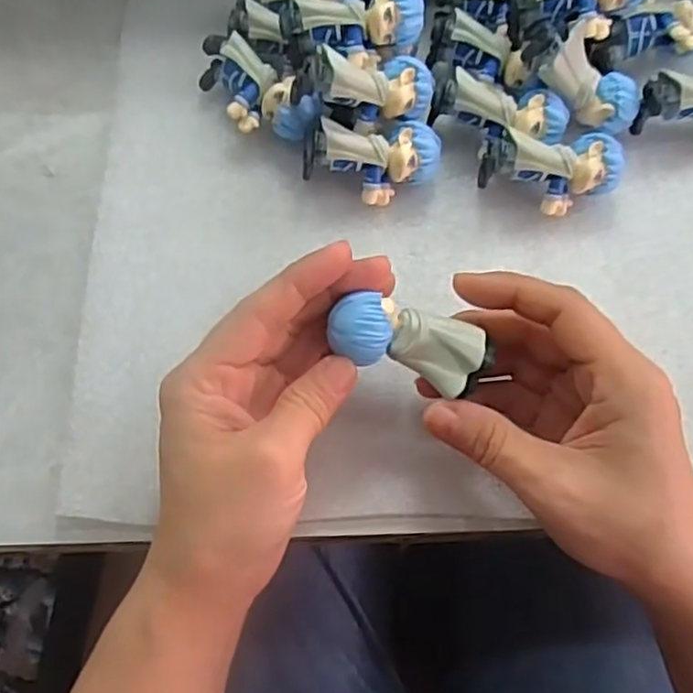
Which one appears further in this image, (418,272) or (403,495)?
(418,272)

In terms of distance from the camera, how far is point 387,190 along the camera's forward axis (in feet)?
1.095

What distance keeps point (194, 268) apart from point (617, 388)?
0.186 metres

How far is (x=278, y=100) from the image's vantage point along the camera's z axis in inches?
13.03

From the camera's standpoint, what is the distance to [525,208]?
1.126ft

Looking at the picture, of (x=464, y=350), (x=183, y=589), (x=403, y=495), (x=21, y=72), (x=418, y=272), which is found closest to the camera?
(x=183, y=589)

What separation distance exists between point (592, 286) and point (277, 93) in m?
0.169

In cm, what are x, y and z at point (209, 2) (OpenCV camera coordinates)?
(-7.3, -18.1, 37.6)

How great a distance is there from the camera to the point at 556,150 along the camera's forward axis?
0.320 metres

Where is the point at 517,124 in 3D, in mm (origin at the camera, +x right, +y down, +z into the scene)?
(78, -102, 334)

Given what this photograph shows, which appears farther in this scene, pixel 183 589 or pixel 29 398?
pixel 29 398

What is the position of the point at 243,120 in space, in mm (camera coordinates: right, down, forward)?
(-49, -106, 337)

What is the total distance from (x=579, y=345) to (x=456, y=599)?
11.67 inches

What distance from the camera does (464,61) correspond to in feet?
1.150

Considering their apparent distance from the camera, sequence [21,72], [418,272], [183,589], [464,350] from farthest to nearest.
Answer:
[21,72] → [418,272] → [464,350] → [183,589]

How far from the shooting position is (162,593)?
236mm

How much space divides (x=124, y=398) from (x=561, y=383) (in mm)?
177

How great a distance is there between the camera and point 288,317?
0.254 meters

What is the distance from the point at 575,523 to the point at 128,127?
0.884 ft

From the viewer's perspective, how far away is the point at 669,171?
353 mm

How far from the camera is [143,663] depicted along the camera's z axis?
0.235m

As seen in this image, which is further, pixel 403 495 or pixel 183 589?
pixel 403 495

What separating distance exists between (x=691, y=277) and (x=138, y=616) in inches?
10.80
